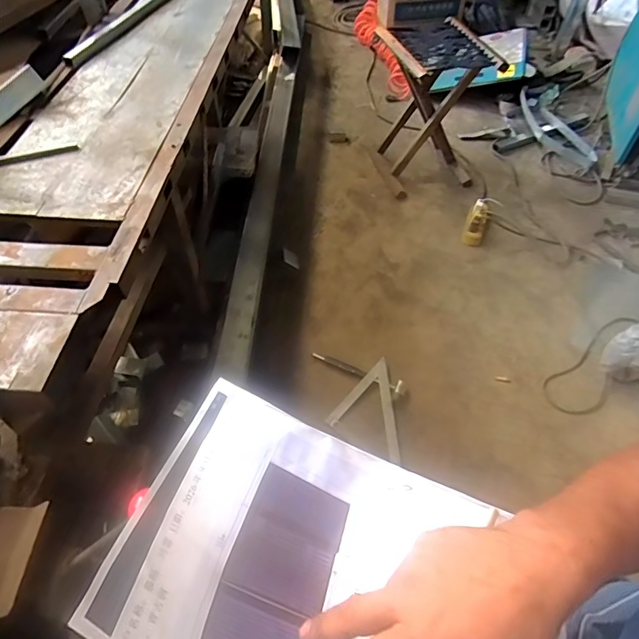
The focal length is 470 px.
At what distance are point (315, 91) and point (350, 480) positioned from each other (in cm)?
182.8

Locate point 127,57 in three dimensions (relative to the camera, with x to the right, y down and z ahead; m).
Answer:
(-0.464, -0.633, 1.094)

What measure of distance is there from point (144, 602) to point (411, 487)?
22.3cm

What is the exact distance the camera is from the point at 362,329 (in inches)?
47.89

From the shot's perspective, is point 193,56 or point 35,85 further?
point 193,56

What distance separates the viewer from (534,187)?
164.9 centimetres

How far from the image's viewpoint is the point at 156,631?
30.4 cm

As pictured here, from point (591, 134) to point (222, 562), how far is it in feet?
6.942

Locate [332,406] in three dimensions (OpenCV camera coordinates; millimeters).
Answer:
(27, 198, 1088)

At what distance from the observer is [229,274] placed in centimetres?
125.9

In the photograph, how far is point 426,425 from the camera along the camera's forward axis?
3.446ft

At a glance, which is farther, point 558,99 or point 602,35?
point 602,35

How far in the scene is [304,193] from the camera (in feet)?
4.947

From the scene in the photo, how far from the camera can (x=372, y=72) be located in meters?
2.064

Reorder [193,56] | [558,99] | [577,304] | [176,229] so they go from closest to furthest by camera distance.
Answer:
[176,229], [193,56], [577,304], [558,99]

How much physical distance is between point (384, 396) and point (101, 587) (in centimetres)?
82.6

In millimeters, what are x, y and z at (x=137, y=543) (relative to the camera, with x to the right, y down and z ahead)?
(-127, 157, 331)

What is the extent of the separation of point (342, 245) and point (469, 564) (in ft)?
3.670

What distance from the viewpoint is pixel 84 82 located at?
3.348ft

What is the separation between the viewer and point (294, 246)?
1.373 meters

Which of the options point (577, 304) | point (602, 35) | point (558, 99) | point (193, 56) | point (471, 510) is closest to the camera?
point (471, 510)

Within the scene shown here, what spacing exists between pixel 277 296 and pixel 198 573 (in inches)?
36.83

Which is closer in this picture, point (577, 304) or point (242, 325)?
point (242, 325)
